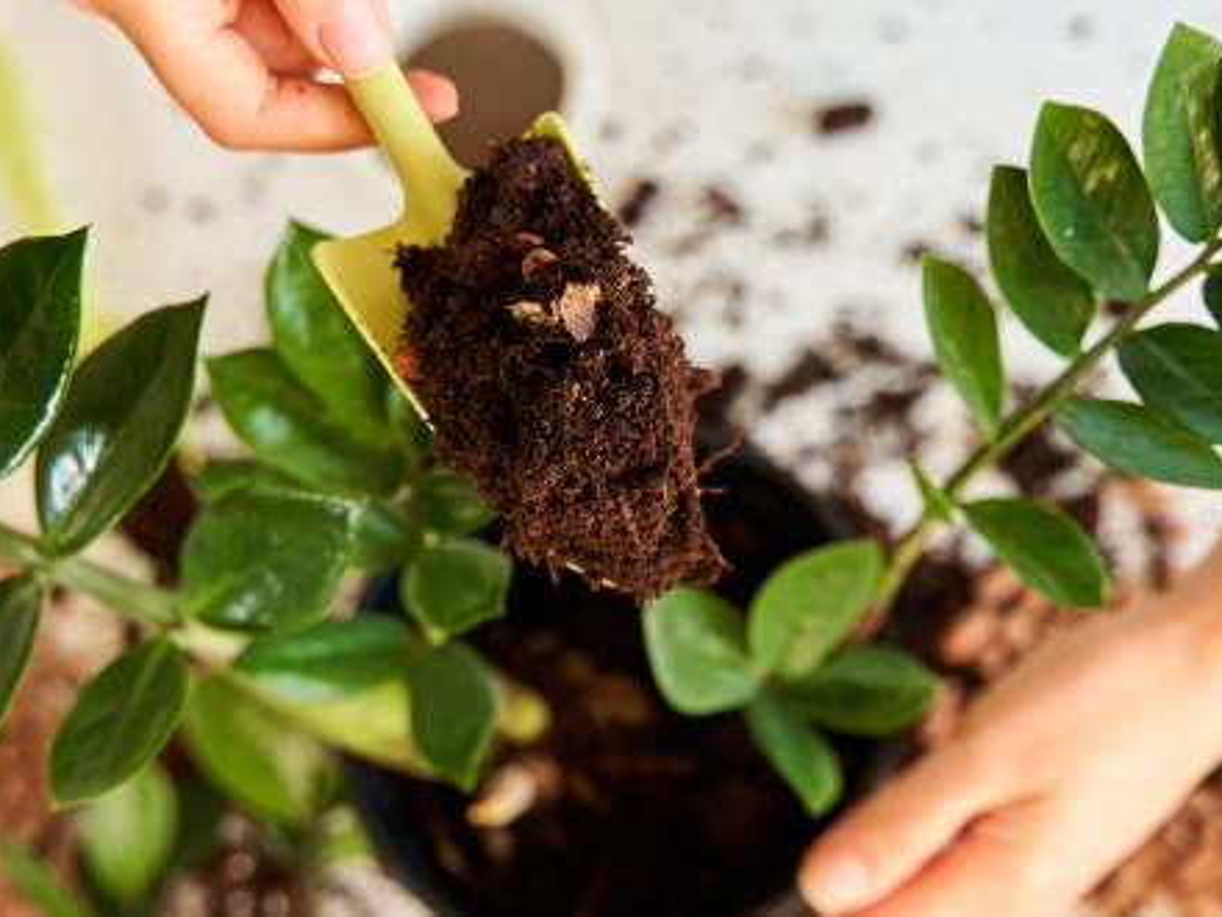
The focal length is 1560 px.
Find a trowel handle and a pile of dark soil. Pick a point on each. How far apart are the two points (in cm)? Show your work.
Trowel handle: at (412, 154), depth ≈ 37.7 cm
Pile of dark soil: at (559, 379), depth ≈ 31.6 cm
Offset across the image ≈ 6.8 cm
Depth offset = 37.7 - 31.6 = 6.1 cm
Total distance = √(offset across the image² + depth offset²) = √(6.8² + 6.1²) = 9.1 cm
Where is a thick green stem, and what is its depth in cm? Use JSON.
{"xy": [1037, 415], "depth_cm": 40.7}
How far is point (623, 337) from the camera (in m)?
0.317
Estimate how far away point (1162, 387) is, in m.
0.376
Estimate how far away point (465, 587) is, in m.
0.440
